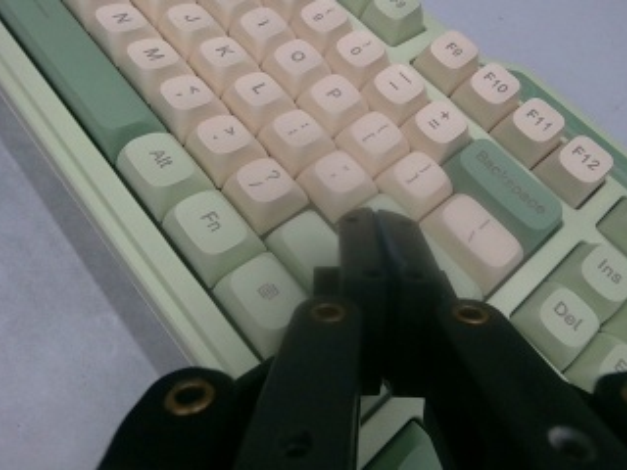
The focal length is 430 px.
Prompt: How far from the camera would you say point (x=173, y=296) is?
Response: 10.6 cm

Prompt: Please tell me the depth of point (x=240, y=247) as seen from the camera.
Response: 10.7 cm

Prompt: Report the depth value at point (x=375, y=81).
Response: 13.6 cm

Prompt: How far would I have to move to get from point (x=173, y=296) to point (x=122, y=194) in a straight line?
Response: 3.3 cm

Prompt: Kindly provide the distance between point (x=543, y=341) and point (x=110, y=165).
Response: 12.7 cm

